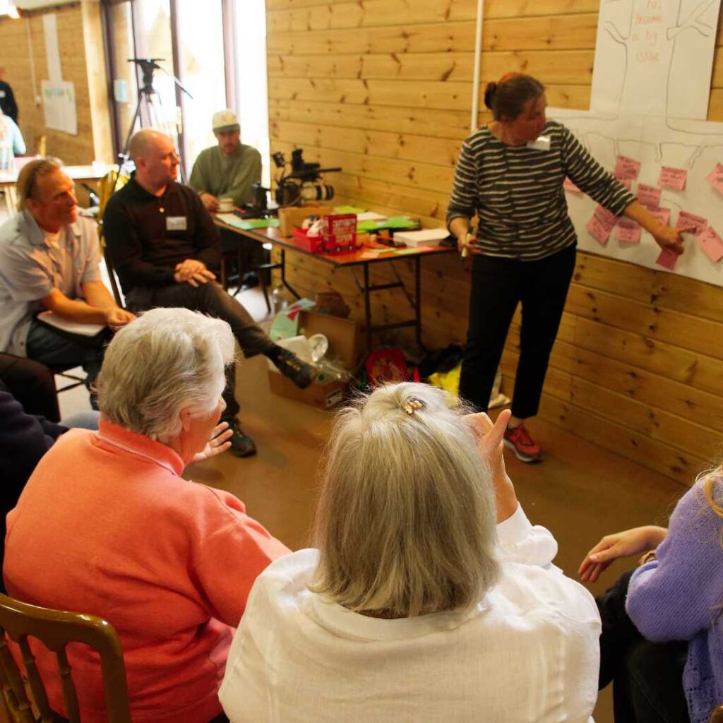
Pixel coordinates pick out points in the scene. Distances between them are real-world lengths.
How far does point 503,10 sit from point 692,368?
5.54 ft

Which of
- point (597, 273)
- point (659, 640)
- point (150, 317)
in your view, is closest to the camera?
point (659, 640)

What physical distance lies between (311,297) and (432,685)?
4247mm

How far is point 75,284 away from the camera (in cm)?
296

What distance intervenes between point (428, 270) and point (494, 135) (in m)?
1.30

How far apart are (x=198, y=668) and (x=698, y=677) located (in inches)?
31.7

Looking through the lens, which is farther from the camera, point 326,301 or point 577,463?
point 326,301

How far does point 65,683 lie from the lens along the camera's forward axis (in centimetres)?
99

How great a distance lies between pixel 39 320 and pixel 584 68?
2.33m

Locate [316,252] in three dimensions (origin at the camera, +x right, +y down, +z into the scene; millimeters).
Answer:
(-214, -520, 3441)

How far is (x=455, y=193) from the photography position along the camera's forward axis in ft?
9.43

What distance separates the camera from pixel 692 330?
268 cm

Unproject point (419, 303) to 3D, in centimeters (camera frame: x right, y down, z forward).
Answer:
(31, -31, 386)

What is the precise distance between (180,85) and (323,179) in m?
2.30

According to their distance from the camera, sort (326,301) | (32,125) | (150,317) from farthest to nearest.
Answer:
1. (32,125)
2. (326,301)
3. (150,317)

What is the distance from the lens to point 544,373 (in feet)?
9.76

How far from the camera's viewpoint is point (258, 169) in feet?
15.4

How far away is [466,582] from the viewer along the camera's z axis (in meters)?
0.81

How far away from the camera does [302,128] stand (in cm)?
461

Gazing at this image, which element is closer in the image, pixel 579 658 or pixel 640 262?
pixel 579 658

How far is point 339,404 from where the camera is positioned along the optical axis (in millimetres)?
3562

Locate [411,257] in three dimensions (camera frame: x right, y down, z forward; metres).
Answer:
(0.24, -0.49, 3.42)
